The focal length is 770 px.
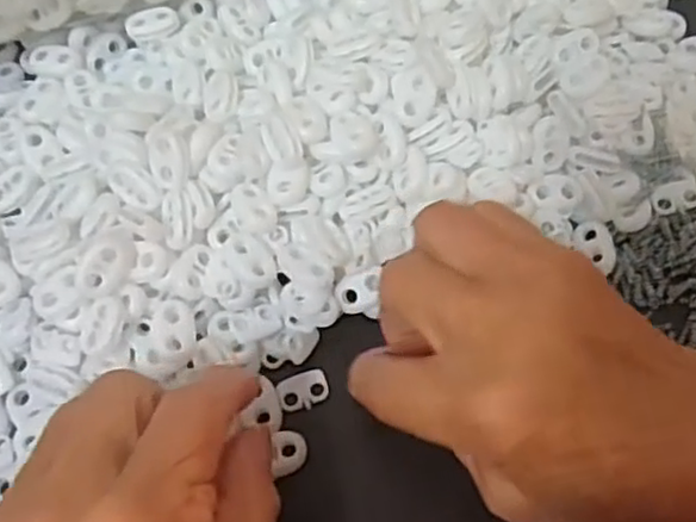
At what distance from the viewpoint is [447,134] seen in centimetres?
29.7

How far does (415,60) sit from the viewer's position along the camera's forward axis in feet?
0.973

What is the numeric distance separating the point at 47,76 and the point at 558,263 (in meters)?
0.231

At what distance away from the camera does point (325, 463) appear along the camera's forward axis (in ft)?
0.911

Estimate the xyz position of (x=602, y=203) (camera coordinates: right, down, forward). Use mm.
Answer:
(99, -23, 297)

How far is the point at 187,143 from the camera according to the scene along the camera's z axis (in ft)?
0.941

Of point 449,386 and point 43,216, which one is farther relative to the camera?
point 43,216

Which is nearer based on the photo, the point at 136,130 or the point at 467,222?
the point at 467,222

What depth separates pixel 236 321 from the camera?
0.932 ft

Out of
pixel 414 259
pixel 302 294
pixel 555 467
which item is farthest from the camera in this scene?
pixel 302 294

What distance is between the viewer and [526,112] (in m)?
0.307

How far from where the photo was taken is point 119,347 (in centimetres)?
28.2

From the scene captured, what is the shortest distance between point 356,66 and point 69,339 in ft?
0.482

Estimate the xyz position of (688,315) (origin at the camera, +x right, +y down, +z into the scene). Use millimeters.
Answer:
(129, 21, 289)

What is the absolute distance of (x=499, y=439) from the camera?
20.0cm

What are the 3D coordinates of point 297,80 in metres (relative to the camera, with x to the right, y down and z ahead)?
(-0.020, -0.070, 0.302)

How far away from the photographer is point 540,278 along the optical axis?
21.7 centimetres

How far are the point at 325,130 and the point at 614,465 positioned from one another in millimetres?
157

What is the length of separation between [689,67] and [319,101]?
0.159 m

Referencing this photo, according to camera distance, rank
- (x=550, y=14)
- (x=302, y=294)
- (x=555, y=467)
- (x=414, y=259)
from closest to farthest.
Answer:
(x=555, y=467), (x=414, y=259), (x=302, y=294), (x=550, y=14)

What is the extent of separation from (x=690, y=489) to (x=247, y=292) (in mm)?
160
